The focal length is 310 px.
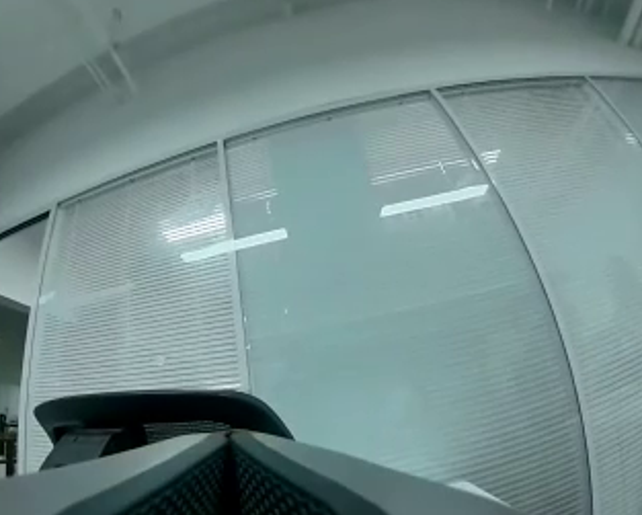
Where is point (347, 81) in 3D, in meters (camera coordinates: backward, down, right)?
(-1.551, -0.907, 0.170)

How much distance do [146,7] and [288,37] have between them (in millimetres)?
914

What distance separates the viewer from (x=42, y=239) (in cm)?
136.2

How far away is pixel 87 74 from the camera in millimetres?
1743

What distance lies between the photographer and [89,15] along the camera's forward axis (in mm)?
1325

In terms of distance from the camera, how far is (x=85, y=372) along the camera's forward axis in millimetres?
970

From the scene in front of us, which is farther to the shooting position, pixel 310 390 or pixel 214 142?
pixel 214 142

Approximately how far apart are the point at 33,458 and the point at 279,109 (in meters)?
2.008

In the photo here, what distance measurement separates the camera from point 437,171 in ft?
4.163

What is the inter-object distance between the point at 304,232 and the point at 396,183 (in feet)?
1.372

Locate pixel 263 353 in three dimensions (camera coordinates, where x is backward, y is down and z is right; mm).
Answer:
(-992, 323, -183)

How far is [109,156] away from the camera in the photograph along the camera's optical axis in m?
1.492

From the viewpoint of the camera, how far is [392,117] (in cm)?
141.8

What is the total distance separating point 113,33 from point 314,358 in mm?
2269

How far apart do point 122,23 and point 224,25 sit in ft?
2.307

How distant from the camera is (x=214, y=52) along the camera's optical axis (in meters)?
1.819

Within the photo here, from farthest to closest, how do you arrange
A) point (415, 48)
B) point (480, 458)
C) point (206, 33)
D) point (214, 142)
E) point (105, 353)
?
point (206, 33) > point (415, 48) > point (214, 142) > point (105, 353) > point (480, 458)

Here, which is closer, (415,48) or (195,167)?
(195,167)

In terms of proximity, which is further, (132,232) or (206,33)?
(206,33)

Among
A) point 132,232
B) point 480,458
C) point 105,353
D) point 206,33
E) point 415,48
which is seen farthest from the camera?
point 206,33

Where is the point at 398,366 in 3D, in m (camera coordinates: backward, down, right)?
(-0.961, 0.334, 0.254)

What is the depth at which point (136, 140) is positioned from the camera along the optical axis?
1.522m

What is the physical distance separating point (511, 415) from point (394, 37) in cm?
194.0
